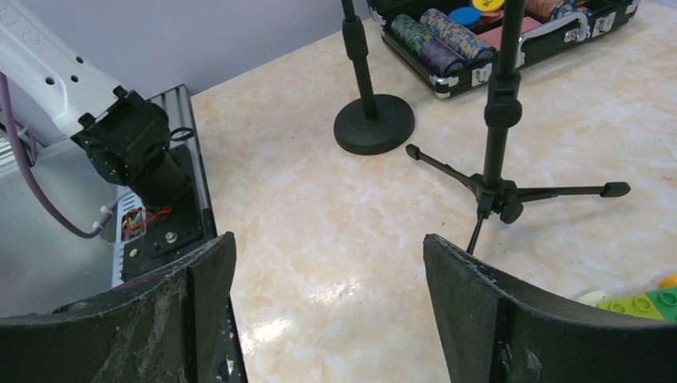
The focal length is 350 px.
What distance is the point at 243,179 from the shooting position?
470 mm

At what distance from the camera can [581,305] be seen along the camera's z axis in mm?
75

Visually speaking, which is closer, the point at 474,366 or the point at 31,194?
the point at 474,366

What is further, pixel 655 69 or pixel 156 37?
pixel 156 37

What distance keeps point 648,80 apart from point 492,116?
34.3 cm

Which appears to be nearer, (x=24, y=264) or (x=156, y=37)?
(x=24, y=264)

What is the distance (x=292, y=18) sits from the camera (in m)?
0.677

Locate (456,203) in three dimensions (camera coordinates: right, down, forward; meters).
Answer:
(0.125, 0.011, 0.367)

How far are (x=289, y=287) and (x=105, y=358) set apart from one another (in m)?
0.295

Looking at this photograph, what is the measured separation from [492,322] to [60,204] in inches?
25.24

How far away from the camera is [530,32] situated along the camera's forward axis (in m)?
0.426

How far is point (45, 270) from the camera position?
0.442 metres

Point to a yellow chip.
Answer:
(488, 6)

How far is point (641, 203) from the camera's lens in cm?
32.1

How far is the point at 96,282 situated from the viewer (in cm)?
41.0

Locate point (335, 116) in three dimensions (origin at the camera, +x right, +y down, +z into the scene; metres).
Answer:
(-0.005, -0.113, 0.509)

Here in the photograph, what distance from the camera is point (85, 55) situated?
0.593 meters

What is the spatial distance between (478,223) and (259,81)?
0.477 m
